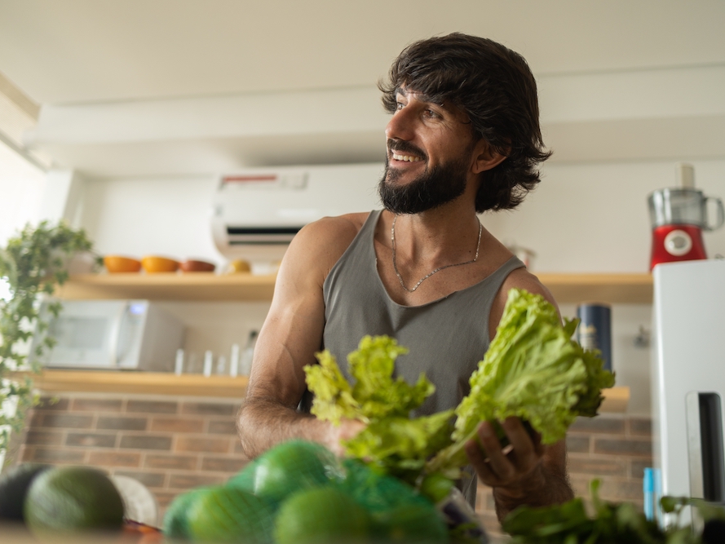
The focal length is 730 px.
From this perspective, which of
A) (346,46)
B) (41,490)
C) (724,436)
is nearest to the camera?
(41,490)

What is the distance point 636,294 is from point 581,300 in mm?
231

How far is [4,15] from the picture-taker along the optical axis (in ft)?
9.81

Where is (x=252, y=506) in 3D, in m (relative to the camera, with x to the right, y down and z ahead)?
(-0.08, 0.17, 0.54)

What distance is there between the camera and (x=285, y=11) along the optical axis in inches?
112

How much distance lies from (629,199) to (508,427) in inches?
111

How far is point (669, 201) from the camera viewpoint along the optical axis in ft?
9.65

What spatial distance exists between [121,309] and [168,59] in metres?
1.13

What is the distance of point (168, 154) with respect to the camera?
3667mm

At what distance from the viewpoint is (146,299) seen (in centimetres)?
362

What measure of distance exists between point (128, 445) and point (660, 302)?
2426 mm

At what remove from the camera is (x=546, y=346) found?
0.76m

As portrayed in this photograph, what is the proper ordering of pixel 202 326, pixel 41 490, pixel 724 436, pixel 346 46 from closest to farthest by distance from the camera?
pixel 41 490 < pixel 724 436 < pixel 346 46 < pixel 202 326

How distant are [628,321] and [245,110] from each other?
201 centimetres

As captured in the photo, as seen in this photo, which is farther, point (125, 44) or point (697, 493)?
point (125, 44)

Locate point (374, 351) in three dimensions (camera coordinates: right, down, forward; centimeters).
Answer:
(1, 8, 72)

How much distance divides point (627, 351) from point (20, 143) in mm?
3118

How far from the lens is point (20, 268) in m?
3.29

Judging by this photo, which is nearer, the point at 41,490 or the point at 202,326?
the point at 41,490

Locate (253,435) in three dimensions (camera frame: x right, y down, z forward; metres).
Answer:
(-0.18, 0.27, 1.19)

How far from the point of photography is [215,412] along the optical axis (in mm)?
3353

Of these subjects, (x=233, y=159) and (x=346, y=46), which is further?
(x=233, y=159)

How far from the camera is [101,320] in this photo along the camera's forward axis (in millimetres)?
3272
